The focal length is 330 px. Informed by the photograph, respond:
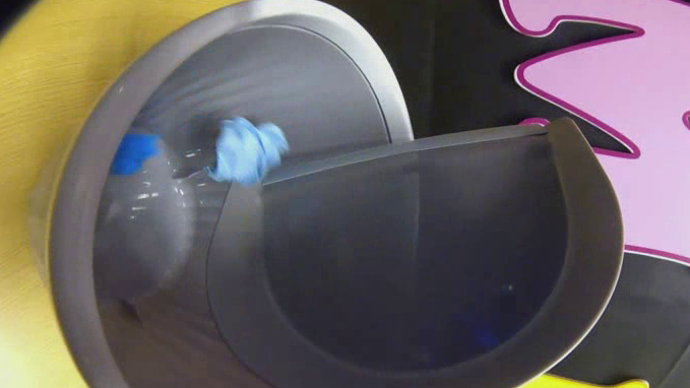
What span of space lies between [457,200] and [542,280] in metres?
0.058

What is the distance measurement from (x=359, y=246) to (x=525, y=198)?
0.276 feet

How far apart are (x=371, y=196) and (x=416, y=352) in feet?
0.287

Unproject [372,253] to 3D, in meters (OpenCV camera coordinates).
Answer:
(0.013, 0.032, 0.149)

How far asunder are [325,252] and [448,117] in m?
0.228

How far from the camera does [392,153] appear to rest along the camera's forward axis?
0.549 ft

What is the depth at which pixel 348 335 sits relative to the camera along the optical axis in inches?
5.27

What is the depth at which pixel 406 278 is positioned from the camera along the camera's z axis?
0.456 ft

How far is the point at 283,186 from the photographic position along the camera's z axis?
183mm

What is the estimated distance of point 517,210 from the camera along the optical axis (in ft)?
0.441

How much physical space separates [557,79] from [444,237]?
213 mm

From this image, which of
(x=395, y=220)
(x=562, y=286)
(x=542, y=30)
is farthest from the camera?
(x=542, y=30)

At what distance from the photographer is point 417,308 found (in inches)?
5.18

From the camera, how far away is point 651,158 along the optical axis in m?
0.179

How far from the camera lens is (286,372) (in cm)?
11.4

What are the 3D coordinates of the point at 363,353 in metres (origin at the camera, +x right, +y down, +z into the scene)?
(0.006, 0.080, 0.128)

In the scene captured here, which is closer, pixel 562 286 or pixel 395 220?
pixel 562 286

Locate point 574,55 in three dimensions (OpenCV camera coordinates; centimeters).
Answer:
(18.4, -14.9, 20.5)

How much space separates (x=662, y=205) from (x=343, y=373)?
0.290 m

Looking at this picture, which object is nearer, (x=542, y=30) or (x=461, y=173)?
(x=461, y=173)

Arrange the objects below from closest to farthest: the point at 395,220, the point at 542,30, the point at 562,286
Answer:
1. the point at 562,286
2. the point at 395,220
3. the point at 542,30

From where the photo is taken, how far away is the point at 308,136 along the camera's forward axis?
0.617 feet
